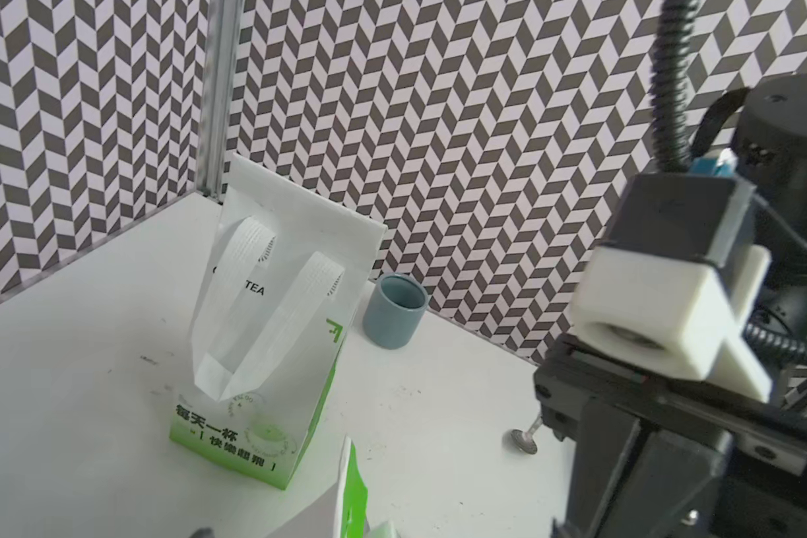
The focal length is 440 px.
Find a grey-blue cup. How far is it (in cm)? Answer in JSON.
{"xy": [398, 300], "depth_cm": 62.5}
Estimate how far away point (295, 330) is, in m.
0.331
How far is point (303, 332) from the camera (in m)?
0.335
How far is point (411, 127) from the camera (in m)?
0.651
